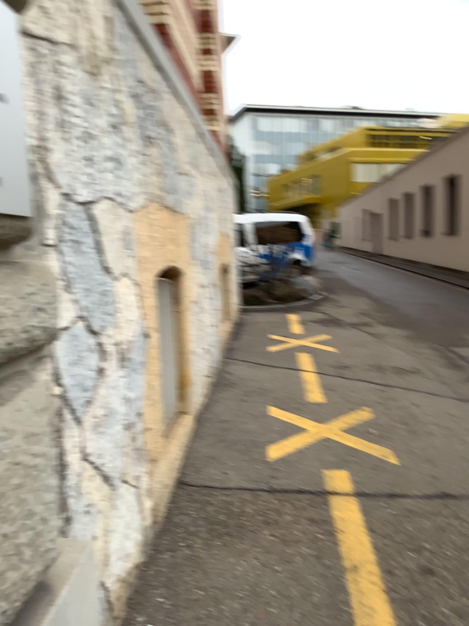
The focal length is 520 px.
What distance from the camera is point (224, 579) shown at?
6.96ft

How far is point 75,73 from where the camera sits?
1.55 metres

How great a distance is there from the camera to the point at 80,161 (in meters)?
1.58

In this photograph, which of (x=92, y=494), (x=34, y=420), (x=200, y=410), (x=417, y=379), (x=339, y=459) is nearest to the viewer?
(x=34, y=420)

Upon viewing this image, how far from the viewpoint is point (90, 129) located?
1.68 metres

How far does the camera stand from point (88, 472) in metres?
1.60

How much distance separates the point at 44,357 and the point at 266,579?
147 centimetres

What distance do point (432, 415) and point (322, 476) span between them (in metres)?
1.36

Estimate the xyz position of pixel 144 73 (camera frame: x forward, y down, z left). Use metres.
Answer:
(2.38, -1.07, 0.41)

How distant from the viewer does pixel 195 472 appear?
306cm

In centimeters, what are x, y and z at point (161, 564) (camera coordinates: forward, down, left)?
(220, 110, 31)

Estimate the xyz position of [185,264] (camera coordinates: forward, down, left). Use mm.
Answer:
(3346, -273, 310)

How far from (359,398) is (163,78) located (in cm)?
289

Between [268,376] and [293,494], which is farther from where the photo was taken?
[268,376]

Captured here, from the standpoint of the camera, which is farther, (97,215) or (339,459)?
(339,459)

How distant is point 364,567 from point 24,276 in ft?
6.19

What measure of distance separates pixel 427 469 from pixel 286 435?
0.96m

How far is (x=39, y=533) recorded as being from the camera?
3.43ft

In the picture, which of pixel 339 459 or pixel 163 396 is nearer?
pixel 163 396

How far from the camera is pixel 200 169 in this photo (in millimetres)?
4109

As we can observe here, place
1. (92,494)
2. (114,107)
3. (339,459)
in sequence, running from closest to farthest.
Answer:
(92,494) → (114,107) → (339,459)

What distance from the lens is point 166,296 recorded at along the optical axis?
3.14 metres

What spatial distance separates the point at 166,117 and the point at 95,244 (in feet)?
4.77
